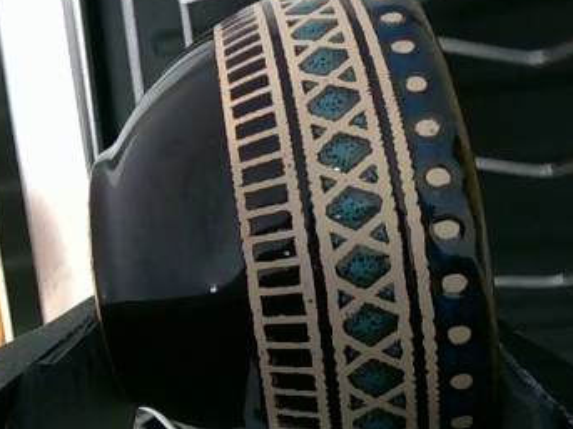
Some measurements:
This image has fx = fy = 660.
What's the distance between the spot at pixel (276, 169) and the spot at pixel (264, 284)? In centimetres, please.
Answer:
1.7 centimetres.
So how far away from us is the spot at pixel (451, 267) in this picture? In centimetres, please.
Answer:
8.8 centimetres.
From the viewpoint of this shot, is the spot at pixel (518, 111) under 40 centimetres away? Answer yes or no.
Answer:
Yes.
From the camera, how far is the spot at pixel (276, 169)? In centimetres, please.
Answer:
9.5 centimetres.
